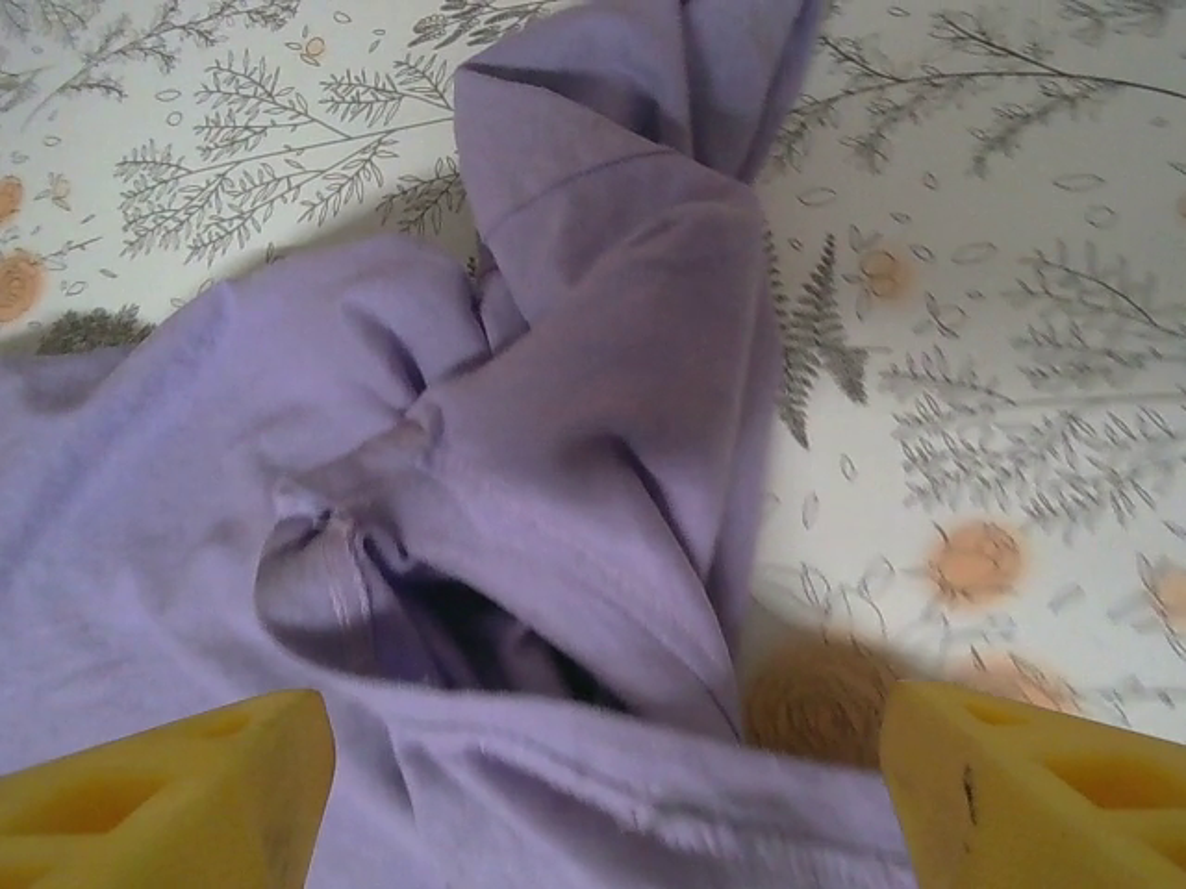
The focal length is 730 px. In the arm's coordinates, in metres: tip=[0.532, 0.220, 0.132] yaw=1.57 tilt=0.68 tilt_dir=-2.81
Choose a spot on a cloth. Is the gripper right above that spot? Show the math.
Cloth: pixel (438, 500)
Going straight down, the gripper lands at: (686, 664)
Gap right in the image ≈ -0.053 m
Gap up in the image ≈ 0.037 m
Image right, in the arm's axes = (cos(yaw), sin(yaw)) = (cos(1.57), sin(1.57)) = (0.001, 1.000)
Image up, in the arm's axes = (-sin(yaw), cos(yaw)) = (-1.000, 0.001)
Move = gap right × image right + gap up × image up = -0.053 × (0.001, 1.000) + 0.037 × (-1.000, 0.001) = (-0.037, -0.053) m
Goal = tip + move = (0.532, 0.220) + (-0.037, -0.053) = (0.495, 0.167) m
Length of the move = √((-0.037)² + (-0.053)²) = 0.065 m
Lined up (within 0.02 m)? 0.065 ≥ 0.02, so no
